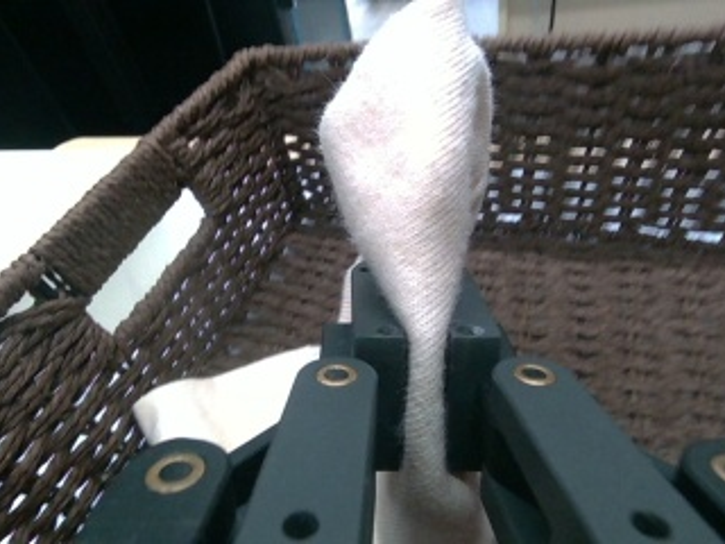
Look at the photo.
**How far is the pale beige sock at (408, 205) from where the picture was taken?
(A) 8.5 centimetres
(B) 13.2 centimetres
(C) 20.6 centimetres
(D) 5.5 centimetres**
(A)

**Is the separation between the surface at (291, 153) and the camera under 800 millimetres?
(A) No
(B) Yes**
(B)

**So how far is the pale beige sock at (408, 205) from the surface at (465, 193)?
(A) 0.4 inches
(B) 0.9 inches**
(A)

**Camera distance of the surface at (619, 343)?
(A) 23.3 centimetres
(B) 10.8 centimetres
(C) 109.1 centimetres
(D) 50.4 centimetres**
(A)

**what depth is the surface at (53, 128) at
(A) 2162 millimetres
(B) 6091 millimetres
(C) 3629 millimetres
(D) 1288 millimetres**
(D)

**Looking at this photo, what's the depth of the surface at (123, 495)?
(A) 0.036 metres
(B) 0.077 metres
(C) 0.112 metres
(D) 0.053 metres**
(D)

